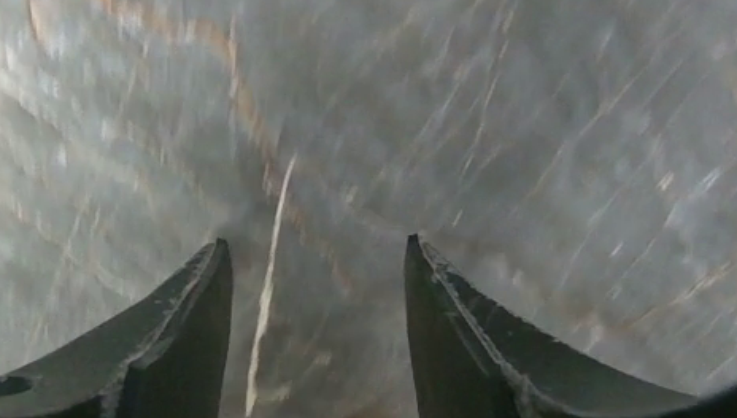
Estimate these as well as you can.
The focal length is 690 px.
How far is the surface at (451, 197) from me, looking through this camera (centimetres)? Around 16.6 centimetres.
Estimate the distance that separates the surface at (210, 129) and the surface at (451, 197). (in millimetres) About 60 millimetres, straight-line.
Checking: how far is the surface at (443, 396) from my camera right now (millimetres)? Around 95 millimetres.
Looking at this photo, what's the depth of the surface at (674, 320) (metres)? Depth: 0.212 metres.
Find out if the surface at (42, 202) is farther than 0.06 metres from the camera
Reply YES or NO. YES
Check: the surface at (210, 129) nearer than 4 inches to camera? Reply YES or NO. NO
